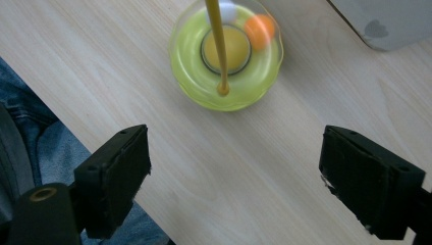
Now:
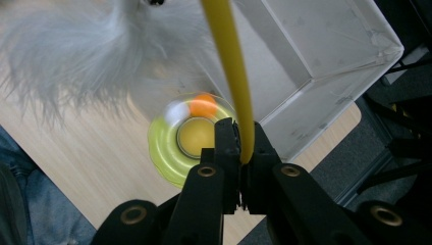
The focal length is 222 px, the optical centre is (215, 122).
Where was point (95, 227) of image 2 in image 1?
[138, 202]
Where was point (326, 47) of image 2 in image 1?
out of view
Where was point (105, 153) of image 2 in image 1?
[142, 69]
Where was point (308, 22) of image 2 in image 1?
out of view
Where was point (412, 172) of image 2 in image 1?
out of view
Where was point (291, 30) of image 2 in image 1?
out of view
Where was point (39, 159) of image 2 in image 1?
[38, 86]
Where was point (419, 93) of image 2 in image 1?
out of view
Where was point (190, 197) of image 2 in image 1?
on the gripper
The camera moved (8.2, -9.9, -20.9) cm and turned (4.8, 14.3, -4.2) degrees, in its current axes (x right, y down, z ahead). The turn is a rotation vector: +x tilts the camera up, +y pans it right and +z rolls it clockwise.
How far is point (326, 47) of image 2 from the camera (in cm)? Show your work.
Same point in image 1: out of view, so can't triangulate
Depth by eye ~ 43.5 cm
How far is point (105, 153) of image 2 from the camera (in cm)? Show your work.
Same point in image 1: (142, 69)
Lens distortion: small
With the camera's turn undone = (142, 69) rotated by (-4.8, -14.3, 4.2) degrees = (80, 75)
Shift in y = 75 - 153 = -78 px
Pixels from centre = 75 - 122 = -47 px
Depth = (focal length * move down - pixels from centre * move ahead) / shift = (222 * (-9.9) - (-47) * (-20.9)) / (-78) = (-2197.8 - 982.3) / (-78) = -3180.1 / (-78) = 40.8 cm
